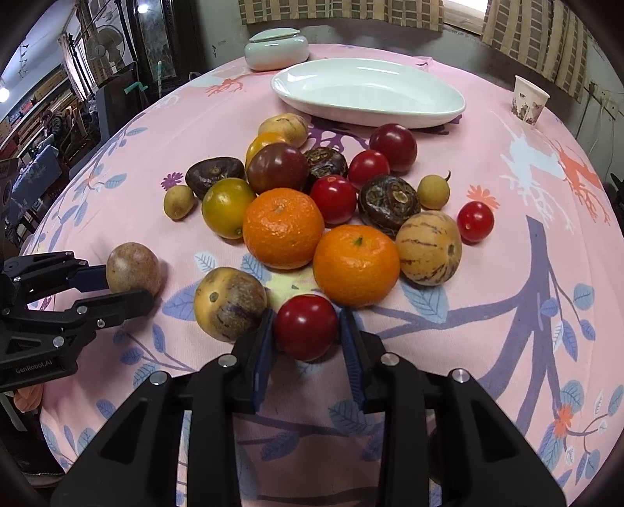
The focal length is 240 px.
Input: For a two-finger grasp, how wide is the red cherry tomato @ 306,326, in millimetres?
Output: ~29 millimetres
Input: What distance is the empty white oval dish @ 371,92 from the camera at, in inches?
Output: ~10.6 inches
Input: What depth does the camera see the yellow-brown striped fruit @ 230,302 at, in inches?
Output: ~4.2 inches
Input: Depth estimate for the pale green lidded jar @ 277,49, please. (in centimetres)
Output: ~33.7 centimetres
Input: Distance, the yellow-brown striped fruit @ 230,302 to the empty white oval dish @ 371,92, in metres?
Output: ~0.322 metres
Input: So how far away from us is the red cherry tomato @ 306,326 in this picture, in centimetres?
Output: ~10.0 centimetres
